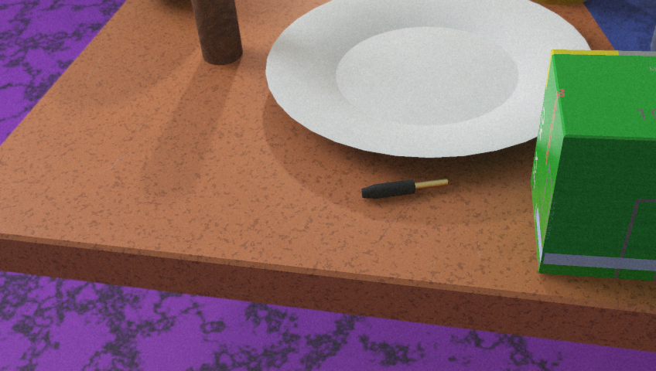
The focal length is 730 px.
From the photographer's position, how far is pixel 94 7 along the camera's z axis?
7.354 ft

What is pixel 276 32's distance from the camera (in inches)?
20.04

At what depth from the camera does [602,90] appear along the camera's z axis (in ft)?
0.97

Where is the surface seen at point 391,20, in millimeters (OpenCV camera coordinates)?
(43, -112, 496)

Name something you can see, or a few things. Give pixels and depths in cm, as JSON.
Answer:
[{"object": "plate", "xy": [419, 73], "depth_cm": 45.1}]

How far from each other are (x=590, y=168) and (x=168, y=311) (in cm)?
112.4

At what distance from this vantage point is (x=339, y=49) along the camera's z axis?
475 millimetres

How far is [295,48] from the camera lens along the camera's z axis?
0.47 meters

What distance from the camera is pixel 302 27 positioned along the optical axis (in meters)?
0.48

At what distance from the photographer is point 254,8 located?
21.15 inches

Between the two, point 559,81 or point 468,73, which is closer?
point 559,81

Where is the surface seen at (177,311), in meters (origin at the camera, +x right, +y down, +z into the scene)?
(-0.269, 0.226, 1.312)

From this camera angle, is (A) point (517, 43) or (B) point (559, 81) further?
(A) point (517, 43)

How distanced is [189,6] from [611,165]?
1.187 ft

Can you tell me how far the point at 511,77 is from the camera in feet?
1.45

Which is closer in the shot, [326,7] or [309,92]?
[309,92]

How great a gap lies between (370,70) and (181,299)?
0.97m

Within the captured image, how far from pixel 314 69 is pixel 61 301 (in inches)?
41.62
